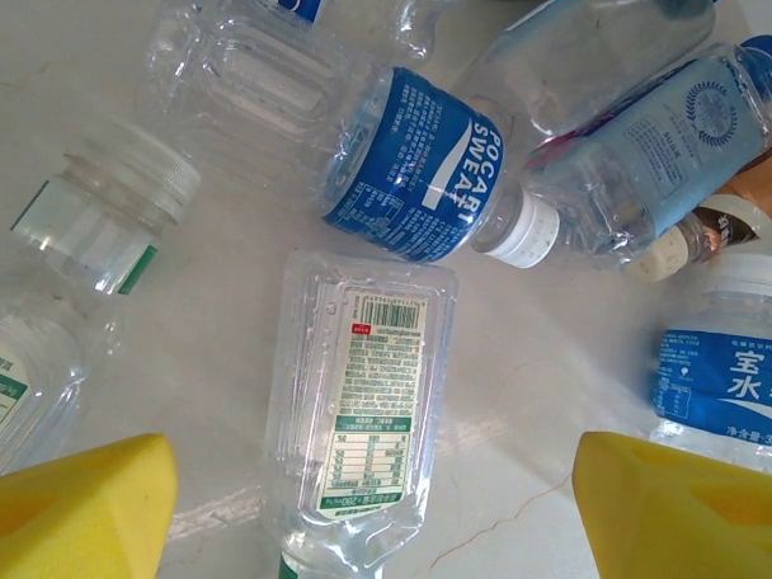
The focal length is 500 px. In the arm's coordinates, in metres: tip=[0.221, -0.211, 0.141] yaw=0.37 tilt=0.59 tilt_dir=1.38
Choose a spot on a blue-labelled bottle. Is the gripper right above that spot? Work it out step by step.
Blue-labelled bottle: at (626, 175)
Going straight down, the gripper lands at: (301, 393)
Offset right in the picture ≈ 0.132 m
Offset up in the picture ≈ 0.078 m
Picture right, in the arm's axes = (cos(yaw), sin(yaw)) = (cos(0.37), sin(0.37)) = (0.932, 0.362)
Picture up, in the arm's axes = (-sin(yaw), cos(yaw)) = (-0.362, 0.932)
Move = offset right × picture right + offset up × picture up = 0.132 × (0.932, 0.362) + 0.078 × (-0.362, 0.932) = (0.095, 0.120) m
Goal = tip + move = (0.221, -0.211) + (0.095, 0.120) = (0.316, -0.091) m
Length of the move = √(0.095² + 0.120²) = 0.153 m
Lined up (within 0.02 m)? 0.153 ≥ 0.02, so no
